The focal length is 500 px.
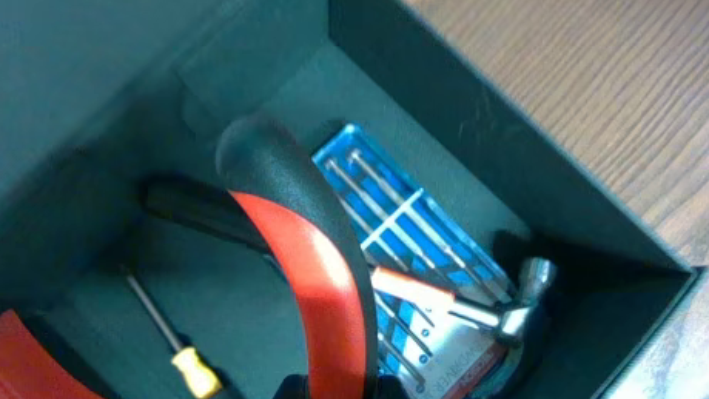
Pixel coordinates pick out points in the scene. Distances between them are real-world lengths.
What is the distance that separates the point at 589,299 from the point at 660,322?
0.159ft

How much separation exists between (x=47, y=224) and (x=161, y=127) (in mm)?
55

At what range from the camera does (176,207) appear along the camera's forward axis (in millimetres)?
213

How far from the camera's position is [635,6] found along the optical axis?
10.98 inches

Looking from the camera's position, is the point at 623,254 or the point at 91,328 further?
the point at 91,328

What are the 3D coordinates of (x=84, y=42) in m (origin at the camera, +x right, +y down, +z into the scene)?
(-0.096, -0.055, 0.178)

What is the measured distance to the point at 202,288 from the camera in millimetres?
232

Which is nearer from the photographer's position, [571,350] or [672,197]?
[571,350]

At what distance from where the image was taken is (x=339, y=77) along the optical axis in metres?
0.26

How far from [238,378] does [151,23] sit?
153 mm

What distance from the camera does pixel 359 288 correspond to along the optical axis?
0.250 feet

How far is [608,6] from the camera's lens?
27.8 centimetres

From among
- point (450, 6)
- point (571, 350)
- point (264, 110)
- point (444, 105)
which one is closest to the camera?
point (571, 350)

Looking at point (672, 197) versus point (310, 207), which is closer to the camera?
point (310, 207)

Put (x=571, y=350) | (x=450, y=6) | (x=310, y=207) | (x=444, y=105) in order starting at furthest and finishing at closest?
(x=450, y=6) → (x=444, y=105) → (x=571, y=350) → (x=310, y=207)

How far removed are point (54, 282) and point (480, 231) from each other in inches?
7.72

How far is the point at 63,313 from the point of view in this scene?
0.23 m

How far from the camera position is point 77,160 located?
0.17 m

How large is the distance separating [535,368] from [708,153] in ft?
0.52

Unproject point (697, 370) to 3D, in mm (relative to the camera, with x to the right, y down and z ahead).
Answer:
(169, 84, 242)

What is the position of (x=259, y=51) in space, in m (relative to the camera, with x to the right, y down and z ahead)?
(-0.040, -0.062, 0.214)

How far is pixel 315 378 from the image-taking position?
7.8 cm

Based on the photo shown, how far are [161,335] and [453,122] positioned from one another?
164 millimetres
